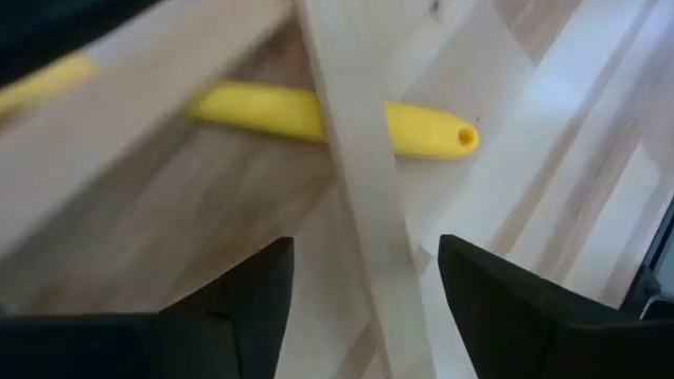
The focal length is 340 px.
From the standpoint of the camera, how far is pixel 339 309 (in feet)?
0.396

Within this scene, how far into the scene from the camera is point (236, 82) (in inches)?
3.70

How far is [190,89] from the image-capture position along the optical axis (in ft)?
0.268

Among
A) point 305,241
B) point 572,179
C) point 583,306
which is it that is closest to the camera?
point 583,306

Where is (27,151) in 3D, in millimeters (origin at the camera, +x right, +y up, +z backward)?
(-62, 7, -68)

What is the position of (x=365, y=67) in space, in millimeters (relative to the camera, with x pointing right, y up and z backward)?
(8, 35, -97)

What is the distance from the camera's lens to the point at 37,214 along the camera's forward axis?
68 millimetres

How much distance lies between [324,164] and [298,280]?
40mm

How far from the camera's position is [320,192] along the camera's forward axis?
0.116 meters

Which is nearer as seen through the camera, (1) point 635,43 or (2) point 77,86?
(2) point 77,86

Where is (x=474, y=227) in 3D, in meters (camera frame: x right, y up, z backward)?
(0.058, -0.016, -0.145)

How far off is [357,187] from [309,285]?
0.040 metres

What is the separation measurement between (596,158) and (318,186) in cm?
15.7

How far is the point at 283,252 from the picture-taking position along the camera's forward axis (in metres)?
0.091

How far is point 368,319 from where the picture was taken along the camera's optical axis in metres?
0.125

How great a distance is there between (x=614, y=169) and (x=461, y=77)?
0.117 metres

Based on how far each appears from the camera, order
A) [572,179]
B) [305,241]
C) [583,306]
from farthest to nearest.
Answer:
[572,179] > [305,241] > [583,306]

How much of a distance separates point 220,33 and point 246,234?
2.24 inches

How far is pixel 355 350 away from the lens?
12.4 cm

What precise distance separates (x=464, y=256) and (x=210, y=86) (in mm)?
78

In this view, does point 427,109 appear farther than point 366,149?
Yes

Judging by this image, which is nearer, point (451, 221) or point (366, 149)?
point (366, 149)

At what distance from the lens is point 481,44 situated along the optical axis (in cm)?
14.3
